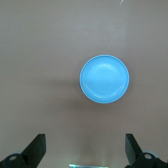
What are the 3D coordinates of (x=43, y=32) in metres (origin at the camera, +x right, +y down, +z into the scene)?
(-0.156, -0.200, 0.538)

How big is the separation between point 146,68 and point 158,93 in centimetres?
12.6

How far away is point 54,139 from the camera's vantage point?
641 mm

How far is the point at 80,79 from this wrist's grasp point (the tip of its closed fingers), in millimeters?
389

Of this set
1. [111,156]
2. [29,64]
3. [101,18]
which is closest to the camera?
[101,18]

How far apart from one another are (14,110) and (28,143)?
16.9 centimetres

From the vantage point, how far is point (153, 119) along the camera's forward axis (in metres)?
0.587

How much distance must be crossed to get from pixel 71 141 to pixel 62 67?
13.71 inches

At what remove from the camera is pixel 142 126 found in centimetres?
59.7

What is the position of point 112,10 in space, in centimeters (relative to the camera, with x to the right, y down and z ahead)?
(10.7, -27.7, 50.2)

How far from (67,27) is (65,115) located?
0.368 m

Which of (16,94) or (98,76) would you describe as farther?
(16,94)

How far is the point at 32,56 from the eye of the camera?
0.562 meters

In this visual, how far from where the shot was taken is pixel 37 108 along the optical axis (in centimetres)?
61.2

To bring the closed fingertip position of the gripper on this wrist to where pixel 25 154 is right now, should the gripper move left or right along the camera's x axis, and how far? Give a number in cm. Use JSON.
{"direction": "left", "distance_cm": 5.2}

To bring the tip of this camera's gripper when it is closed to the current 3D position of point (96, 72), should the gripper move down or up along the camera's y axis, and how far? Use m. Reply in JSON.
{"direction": "up", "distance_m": 0.112}

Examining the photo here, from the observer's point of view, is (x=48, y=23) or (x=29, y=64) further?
(x=29, y=64)

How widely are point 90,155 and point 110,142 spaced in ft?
0.391

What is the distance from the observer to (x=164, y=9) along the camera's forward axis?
1.598 feet

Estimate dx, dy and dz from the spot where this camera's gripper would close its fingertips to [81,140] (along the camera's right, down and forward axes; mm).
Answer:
(-11, 200, 468)

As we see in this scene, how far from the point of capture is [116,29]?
1.693ft

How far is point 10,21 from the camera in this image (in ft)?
1.767

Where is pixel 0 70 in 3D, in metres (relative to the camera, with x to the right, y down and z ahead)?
(-0.343, -0.056, 0.585)

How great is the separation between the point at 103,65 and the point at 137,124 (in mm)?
307

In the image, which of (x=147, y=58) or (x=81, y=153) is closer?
(x=147, y=58)

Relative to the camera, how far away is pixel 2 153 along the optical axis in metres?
0.677

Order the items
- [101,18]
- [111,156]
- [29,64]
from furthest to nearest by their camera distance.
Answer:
1. [111,156]
2. [29,64]
3. [101,18]
